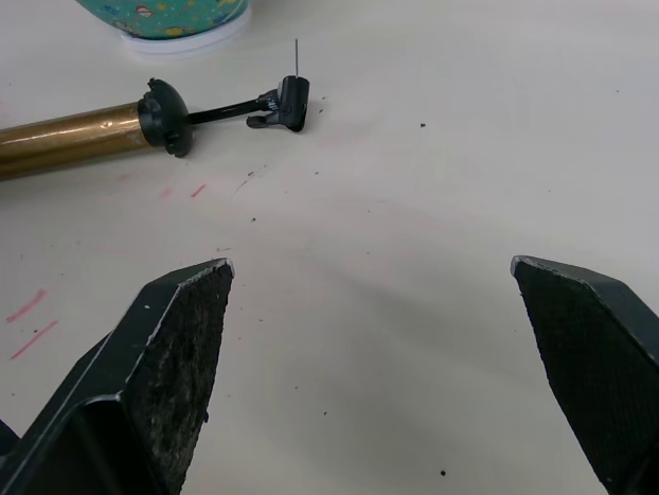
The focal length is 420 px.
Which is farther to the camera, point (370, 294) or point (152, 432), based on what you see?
point (370, 294)

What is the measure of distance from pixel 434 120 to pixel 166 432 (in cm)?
22.5

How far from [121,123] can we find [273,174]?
0.095 m

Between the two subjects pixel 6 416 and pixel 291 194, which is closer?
pixel 6 416

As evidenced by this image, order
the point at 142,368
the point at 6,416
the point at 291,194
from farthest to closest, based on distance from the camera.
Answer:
the point at 291,194
the point at 6,416
the point at 142,368

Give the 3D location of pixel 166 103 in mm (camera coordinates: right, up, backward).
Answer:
(-95, 84, -241)

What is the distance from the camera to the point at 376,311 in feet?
0.557

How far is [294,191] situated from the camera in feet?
0.754

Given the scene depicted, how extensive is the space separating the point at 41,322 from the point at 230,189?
0.114 m

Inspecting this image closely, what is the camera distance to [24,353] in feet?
0.618

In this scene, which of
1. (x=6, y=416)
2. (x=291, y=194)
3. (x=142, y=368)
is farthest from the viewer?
(x=291, y=194)

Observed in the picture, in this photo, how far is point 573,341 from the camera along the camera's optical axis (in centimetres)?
7.7

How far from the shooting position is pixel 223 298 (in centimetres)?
9.7

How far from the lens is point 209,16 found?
318mm

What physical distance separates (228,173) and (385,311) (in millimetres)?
133

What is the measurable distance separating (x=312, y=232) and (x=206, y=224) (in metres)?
0.059

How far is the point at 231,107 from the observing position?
0.267m

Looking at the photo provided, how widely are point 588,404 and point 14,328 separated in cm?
23.3

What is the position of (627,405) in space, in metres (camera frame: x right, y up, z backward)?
(0.046, -0.024, -0.063)

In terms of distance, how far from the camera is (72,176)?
26.1 centimetres

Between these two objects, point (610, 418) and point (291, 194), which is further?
point (291, 194)

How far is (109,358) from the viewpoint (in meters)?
0.061

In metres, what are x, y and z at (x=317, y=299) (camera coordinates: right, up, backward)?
(-0.005, -0.022, -0.180)
